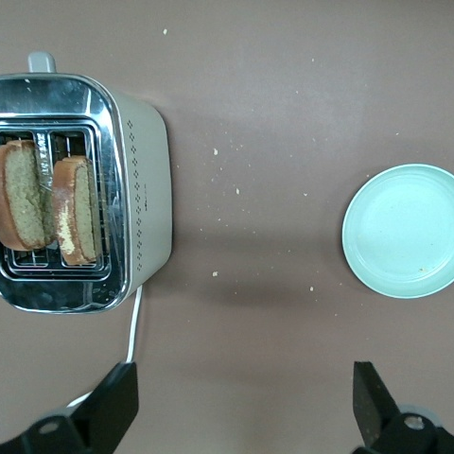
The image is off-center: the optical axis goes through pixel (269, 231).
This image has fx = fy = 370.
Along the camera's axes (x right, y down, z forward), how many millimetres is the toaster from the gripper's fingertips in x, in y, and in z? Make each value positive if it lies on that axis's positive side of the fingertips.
-182, -176, 187

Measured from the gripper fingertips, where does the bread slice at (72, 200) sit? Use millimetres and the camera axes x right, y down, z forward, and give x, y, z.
-166, -89, 160

